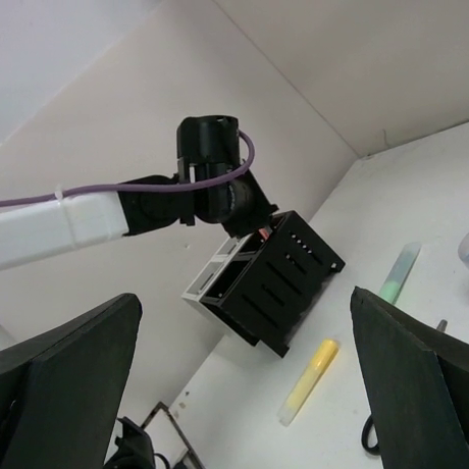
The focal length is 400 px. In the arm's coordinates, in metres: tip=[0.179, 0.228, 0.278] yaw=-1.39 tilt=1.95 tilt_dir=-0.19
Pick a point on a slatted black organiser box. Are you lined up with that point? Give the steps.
Slatted black organiser box: pixel (267, 285)
Spot straight below the gripper: below the image
Offset right in the image ≈ -0.118 m
Offset up in the image ≈ 0.406 m
Image right, in the arm's axes = (cos(yaw), sin(yaw)) = (cos(-1.39), sin(-1.39)) = (0.180, -0.984)
Image up, in the arm's axes = (-sin(yaw), cos(yaw)) = (0.984, 0.180)
Move = offset right * image right + offset up * image up = -0.118 * (0.180, -0.984) + 0.406 * (0.984, 0.180) = (0.378, 0.189) m
Target = tip + move = (0.179, 0.228) + (0.378, 0.189) = (0.557, 0.417) m
Length of the move = sqrt(0.378^2 + 0.189^2) = 0.423 m
Lined up (within 0.02 m)? 0.423 >= 0.02, so no
